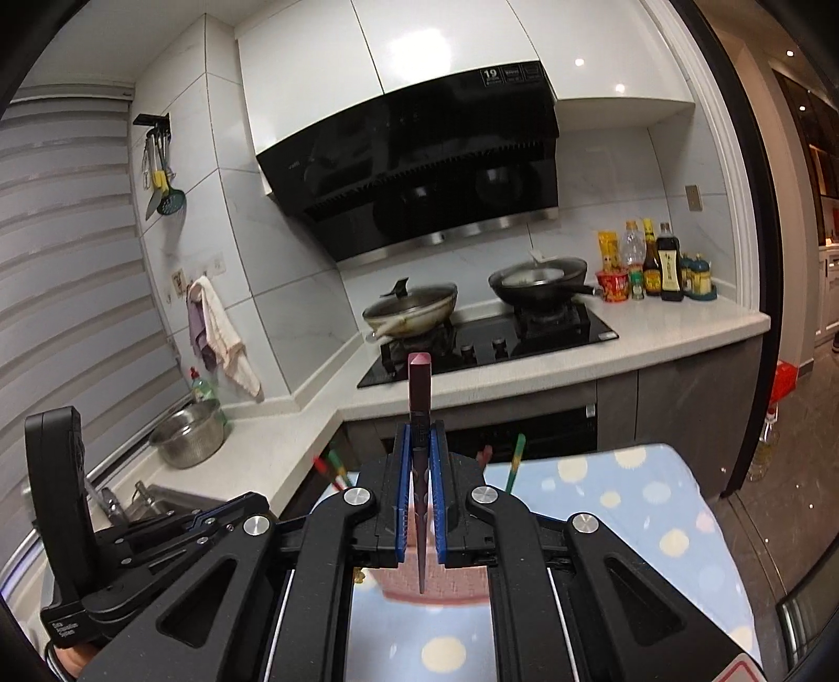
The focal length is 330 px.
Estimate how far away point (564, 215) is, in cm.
109.0
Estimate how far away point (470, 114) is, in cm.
70.6
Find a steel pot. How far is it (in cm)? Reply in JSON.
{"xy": [403, 313], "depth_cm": 93.7}
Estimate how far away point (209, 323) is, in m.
0.787
